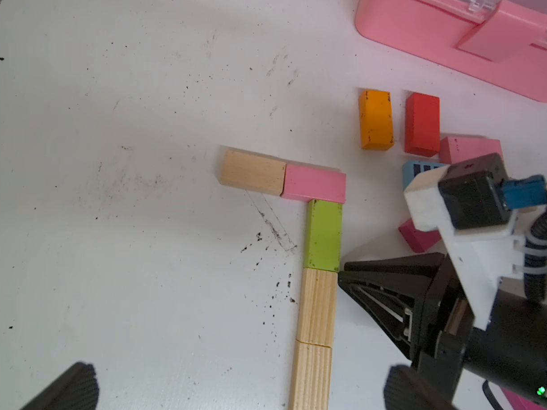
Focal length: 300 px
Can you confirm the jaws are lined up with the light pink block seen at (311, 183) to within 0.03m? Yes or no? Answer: no
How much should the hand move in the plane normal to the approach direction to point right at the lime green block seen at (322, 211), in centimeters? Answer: right: 7.4cm, down: 3.9cm
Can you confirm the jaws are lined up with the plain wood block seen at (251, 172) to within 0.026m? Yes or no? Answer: yes
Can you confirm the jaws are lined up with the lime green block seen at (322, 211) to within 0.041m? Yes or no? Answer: no
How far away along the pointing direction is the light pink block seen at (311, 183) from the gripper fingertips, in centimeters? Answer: 19.9cm
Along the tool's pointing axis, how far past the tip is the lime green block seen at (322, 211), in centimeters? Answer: 18.4cm
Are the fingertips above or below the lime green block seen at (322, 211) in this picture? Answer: below
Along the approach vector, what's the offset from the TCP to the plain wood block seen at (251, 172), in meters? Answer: 0.202m
